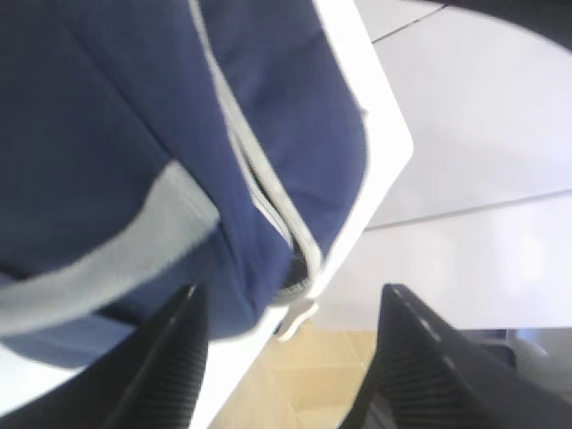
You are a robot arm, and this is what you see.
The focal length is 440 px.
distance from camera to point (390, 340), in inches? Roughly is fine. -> 4 inches
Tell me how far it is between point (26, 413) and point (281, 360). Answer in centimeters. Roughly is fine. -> 149 centimeters
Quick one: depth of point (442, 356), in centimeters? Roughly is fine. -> 8 centimeters
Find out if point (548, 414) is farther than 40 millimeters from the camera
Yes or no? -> yes
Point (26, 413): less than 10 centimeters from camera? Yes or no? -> yes
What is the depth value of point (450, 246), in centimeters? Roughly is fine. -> 94 centimeters
